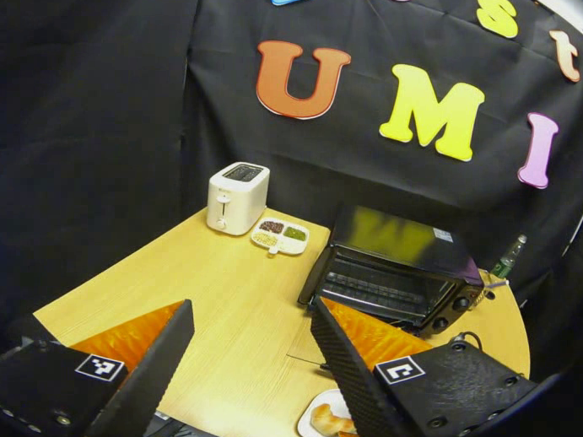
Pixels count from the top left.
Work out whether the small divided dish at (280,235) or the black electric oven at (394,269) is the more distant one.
The small divided dish is the farther one.
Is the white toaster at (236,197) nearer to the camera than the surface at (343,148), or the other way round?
Looks like the white toaster at (236,197).
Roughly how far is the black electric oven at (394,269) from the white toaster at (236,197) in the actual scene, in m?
They're about 0.390 meters apart.
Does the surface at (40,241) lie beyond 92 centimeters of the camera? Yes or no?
No.
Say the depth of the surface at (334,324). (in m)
0.123 meters from the camera.
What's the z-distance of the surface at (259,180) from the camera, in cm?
67.7 centimeters or so.
